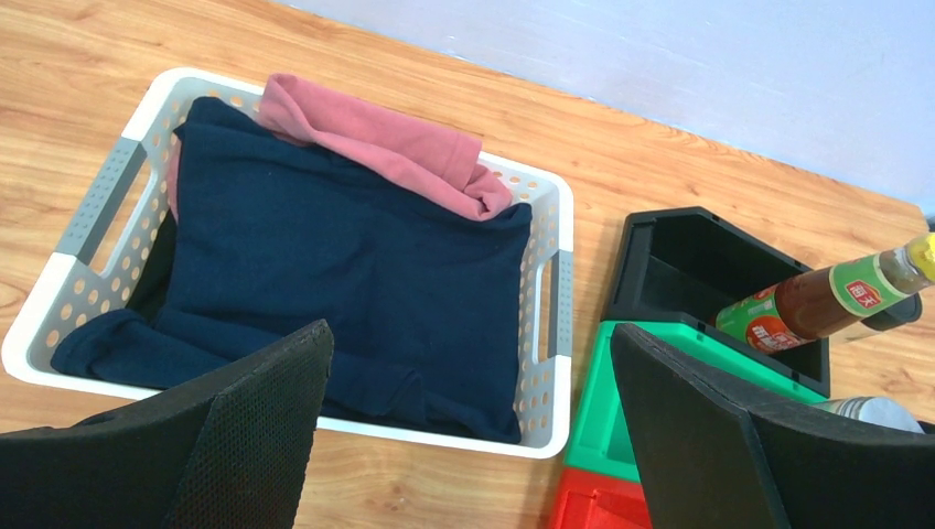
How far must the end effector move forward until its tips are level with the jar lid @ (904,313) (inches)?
roughly 5.9 in
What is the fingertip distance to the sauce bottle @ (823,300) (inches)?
roughly 13.0 in
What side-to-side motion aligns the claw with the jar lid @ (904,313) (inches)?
right by 14.1 in
